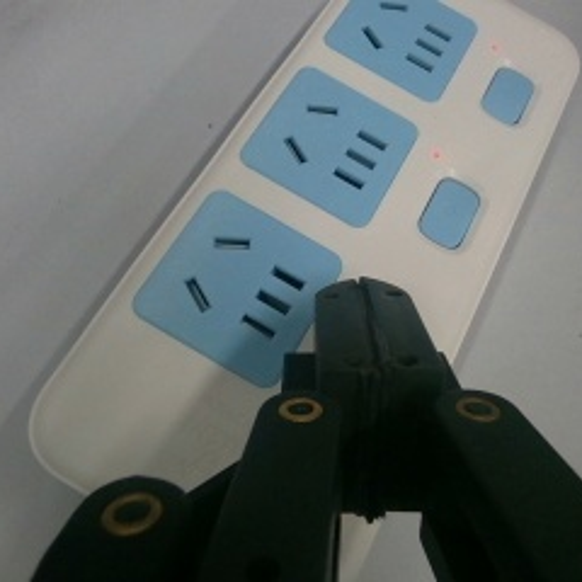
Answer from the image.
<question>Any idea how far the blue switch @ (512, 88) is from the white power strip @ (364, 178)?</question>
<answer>5.3 centimetres</answer>
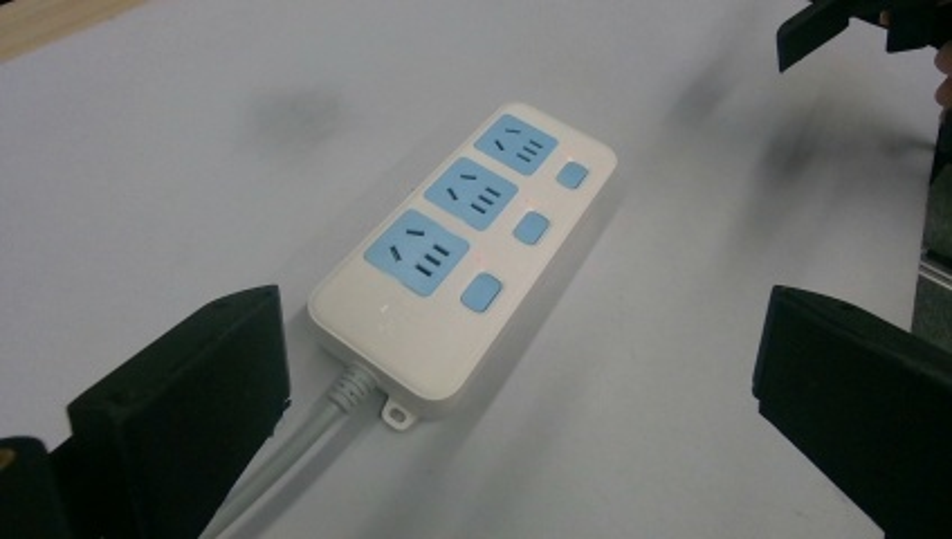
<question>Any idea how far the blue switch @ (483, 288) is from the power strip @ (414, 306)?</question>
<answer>3.0 centimetres</answer>
